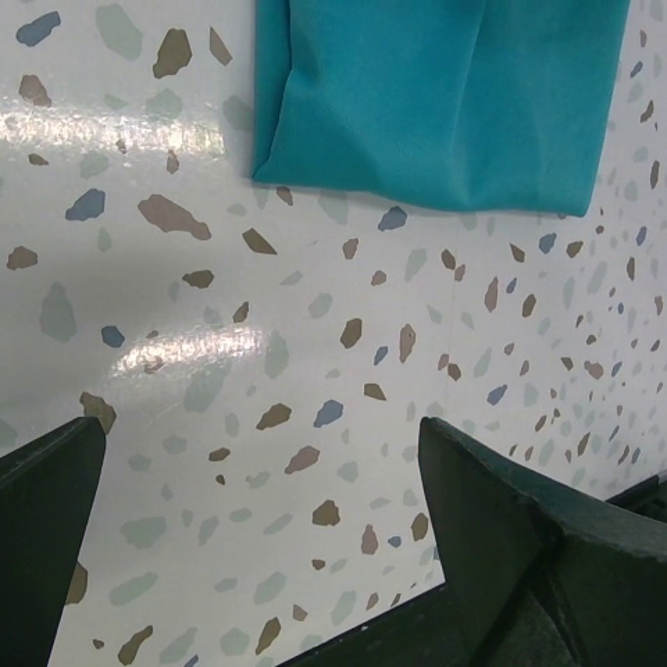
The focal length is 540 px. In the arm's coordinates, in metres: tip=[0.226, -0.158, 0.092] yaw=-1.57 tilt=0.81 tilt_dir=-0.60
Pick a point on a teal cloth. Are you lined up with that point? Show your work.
Teal cloth: at (450, 104)
Where the gripper would land if lowered straight down: (157, 361)
Gap right in the image ≈ 0.126 m
Gap up in the image ≈ 0.107 m
Image right, in the arm's axes = (cos(yaw), sin(yaw)) = (cos(-1.57), sin(-1.57)) = (0.001, -1.000)
Image up, in the arm's axes = (-sin(yaw), cos(yaw)) = (1.000, 0.001)
Move = gap right · image right + gap up · image up = 0.126 · (0.001, -1.000) + 0.107 · (1.000, 0.001) = (0.107, -0.126) m
Target = tip + move = (0.226, -0.158) + (0.107, -0.126) = (0.333, -0.284) m
Distance to move = √(0.107² + (-0.126)²) = 0.165 m
Lined up (within 0.02 m)? 0.165 ≥ 0.02, so no
